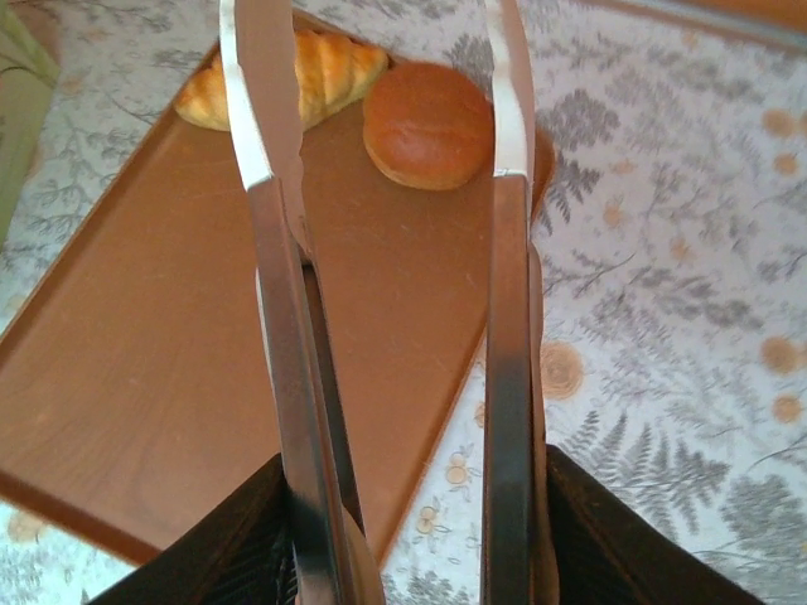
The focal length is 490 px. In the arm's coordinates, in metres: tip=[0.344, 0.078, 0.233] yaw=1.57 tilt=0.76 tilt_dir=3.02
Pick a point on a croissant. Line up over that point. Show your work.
Croissant: at (322, 77)
Spot straight below the gripper: (376, 457)
Error right in the image ≈ -0.039 m
Error up in the image ≈ 0.250 m
Image right, in the arm's axes = (cos(yaw), sin(yaw)) = (cos(1.57), sin(1.57)) = (0.001, 1.000)
Image up, in the arm's axes = (-sin(yaw), cos(yaw)) = (-1.000, 0.001)
Move = error right × image right + error up × image up = -0.039 × (0.001, 1.000) + 0.250 × (-1.000, 0.001) = (-0.250, -0.039) m
Target = tip + move = (0.344, 0.078) + (-0.250, -0.039) = (0.094, 0.039) m
Distance to move = √((-0.250)² + (-0.039)²) = 0.253 m
Lined up already (within 0.02 m)? 0.253 ≥ 0.02, so no
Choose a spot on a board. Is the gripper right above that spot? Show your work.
Board: at (151, 378)
Spot straight below the gripper: (376, 457)
Error right in the image ≈ -0.141 m
Error up in the image ≈ 0.049 m
Image right, in the arm's axes = (cos(yaw), sin(yaw)) = (cos(1.57), sin(1.57)) = (0.001, 1.000)
Image up, in the arm's axes = (-sin(yaw), cos(yaw)) = (-1.000, 0.001)
Move = error right × image right + error up × image up = -0.141 × (0.001, 1.000) + 0.049 × (-1.000, 0.001) = (-0.049, -0.141) m
Target = tip + move = (0.344, 0.078) + (-0.049, -0.141) = (0.295, -0.063) m
Distance to move = √((-0.049)² + (-0.141)²) = 0.149 m
Lined up (within 0.02 m)? 0.149 ≥ 0.02, so no
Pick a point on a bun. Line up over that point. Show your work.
Bun: at (429, 124)
Spot straight below the gripper: (376, 457)
Error right in the image ≈ 0.032 m
Error up in the image ≈ 0.208 m
Image right, in the arm's axes = (cos(yaw), sin(yaw)) = (cos(1.57), sin(1.57)) = (0.001, 1.000)
Image up, in the arm's axes = (-sin(yaw), cos(yaw)) = (-1.000, 0.001)
Move = error right × image right + error up × image up = 0.032 × (0.001, 1.000) + 0.208 × (-1.000, 0.001) = (-0.208, 0.032) m
Target = tip + move = (0.344, 0.078) + (-0.208, 0.032) = (0.136, 0.110) m
Distance to move = √((-0.208)² + 0.032²) = 0.210 m
Lined up already (within 0.02 m)? 0.210 ≥ 0.02, so no
